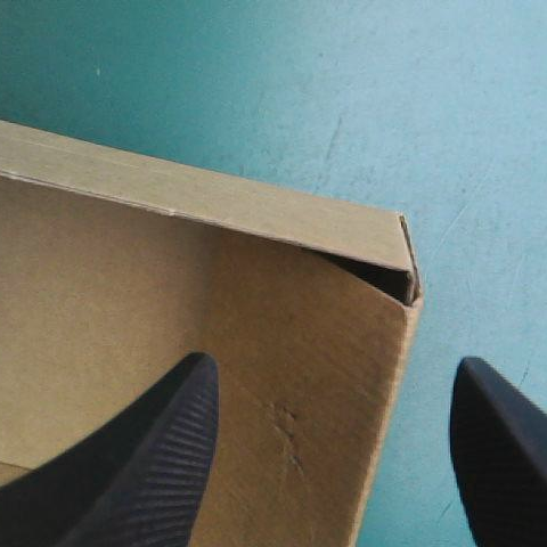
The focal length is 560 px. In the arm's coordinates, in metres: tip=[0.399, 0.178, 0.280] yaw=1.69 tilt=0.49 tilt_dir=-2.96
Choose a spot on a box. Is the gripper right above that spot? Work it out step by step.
Box: pixel (116, 262)
Spot straight below the gripper: (340, 350)
Gap right in the picture ≈ -0.112 m
Gap up in the picture ≈ 0.043 m
Picture right, in the arm's axes = (cos(yaw), sin(yaw)) = (cos(1.69), sin(1.69)) = (-0.119, 0.993)
Picture up, in the arm's axes = (-sin(yaw), cos(yaw)) = (-0.993, -0.119)
Move = gap right × picture right + gap up × picture up = -0.112 × (-0.119, 0.993) + 0.043 × (-0.993, -0.119) = (-0.029, -0.116) m
New position = tip + move = (0.399, 0.178) + (-0.029, -0.116) = (0.370, 0.062) m
Distance to move = √((-0.029)² + (-0.116)²) = 0.120 m
Lined up (within 0.02 m)? 0.120 ≥ 0.02, so no
